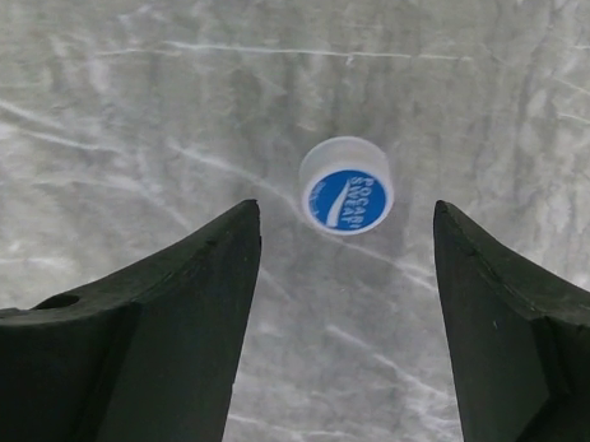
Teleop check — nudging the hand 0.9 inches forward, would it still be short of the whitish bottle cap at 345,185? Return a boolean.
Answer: false
